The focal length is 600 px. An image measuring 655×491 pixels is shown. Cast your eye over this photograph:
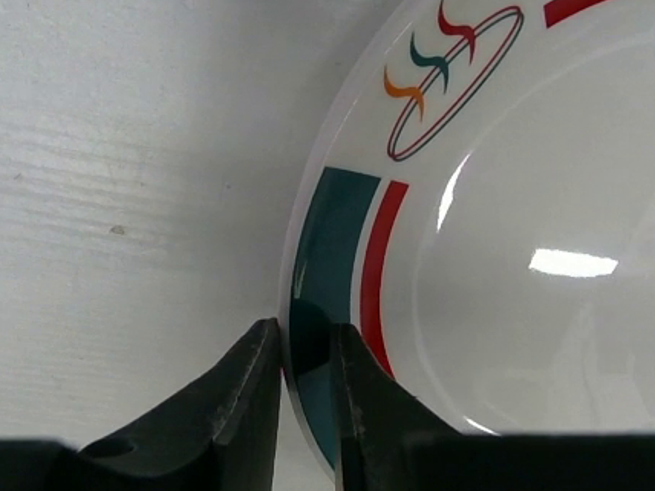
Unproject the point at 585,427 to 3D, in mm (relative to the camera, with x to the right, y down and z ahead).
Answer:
(85, 60, 194)

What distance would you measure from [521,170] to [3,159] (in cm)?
13.1

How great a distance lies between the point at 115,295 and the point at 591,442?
0.488ft

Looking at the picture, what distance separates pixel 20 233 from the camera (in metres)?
0.153

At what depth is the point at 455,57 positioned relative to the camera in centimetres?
14.6

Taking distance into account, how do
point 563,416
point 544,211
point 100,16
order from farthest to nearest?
point 563,416, point 544,211, point 100,16

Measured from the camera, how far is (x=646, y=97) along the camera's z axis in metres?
0.157

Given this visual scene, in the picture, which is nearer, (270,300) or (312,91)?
(312,91)

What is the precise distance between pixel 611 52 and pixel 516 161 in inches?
1.38

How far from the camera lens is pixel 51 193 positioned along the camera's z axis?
150mm

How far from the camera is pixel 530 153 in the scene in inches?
6.23

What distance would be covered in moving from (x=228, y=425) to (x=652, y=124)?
14.0 cm

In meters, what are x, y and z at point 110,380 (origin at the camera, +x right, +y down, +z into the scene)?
(-0.063, 0.039, 0.173)

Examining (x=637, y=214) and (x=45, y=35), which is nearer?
(x=45, y=35)

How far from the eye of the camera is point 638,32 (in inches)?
5.90

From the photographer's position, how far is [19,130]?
14.4cm

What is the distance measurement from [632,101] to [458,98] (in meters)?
0.048

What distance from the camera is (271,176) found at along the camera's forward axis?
0.155 m

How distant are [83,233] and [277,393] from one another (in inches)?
2.63

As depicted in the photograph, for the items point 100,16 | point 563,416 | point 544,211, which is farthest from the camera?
point 563,416

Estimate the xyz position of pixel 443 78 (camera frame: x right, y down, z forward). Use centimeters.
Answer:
(2.8, -4.1, 14.7)

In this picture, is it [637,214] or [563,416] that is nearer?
[637,214]

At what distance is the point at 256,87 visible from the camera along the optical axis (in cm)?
14.6
